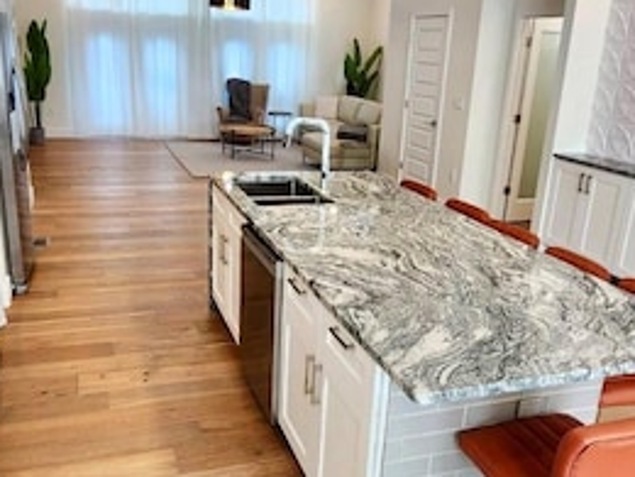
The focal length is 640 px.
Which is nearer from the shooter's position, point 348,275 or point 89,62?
point 348,275

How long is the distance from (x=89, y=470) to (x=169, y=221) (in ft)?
11.9

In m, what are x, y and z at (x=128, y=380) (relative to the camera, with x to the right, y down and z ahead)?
(-0.91, 0.69, 3.07)

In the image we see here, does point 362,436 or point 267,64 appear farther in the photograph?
point 267,64

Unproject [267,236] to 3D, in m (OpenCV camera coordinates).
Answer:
(-0.19, 0.00, 2.50)

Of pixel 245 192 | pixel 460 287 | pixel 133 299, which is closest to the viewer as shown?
pixel 460 287

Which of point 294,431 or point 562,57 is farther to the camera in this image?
point 562,57

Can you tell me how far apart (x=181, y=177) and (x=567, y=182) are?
452cm

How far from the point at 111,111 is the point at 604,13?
304 inches

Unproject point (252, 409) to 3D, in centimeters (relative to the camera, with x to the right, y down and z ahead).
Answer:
(-29, 78, 288)

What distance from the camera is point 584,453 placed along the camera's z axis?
1.35 meters

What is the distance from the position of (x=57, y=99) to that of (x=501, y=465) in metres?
10.00

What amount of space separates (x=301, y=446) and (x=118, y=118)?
9.07 metres

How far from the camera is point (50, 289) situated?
4118 mm

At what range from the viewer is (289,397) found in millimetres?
2463

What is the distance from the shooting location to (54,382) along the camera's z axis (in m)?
3.01

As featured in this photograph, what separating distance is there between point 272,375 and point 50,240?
3.26 m

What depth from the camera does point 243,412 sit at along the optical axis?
9.37ft

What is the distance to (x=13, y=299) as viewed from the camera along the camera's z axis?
392 centimetres

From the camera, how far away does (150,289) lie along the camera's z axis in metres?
4.22

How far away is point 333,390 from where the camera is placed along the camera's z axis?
1.97 metres

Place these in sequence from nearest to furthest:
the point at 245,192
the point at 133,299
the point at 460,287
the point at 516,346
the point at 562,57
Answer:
the point at 516,346, the point at 460,287, the point at 245,192, the point at 133,299, the point at 562,57

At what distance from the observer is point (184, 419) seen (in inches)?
109
